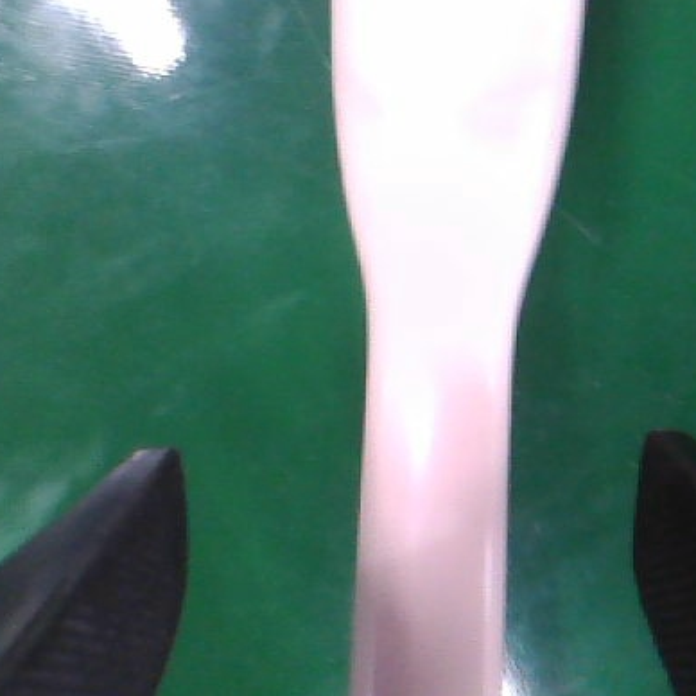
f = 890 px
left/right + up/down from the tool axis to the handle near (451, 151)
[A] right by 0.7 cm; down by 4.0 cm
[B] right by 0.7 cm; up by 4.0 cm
B
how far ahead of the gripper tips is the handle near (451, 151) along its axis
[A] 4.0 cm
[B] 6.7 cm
A
